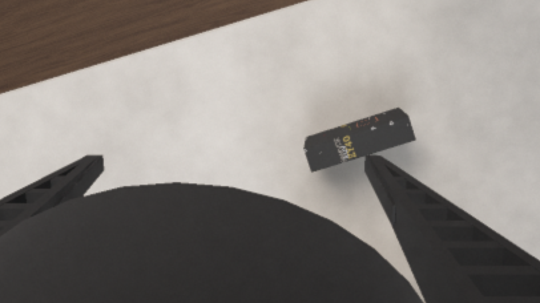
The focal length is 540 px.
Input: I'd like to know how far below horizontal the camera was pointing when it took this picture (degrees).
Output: 77 deg
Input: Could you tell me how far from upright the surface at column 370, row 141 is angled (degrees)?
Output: 90 deg
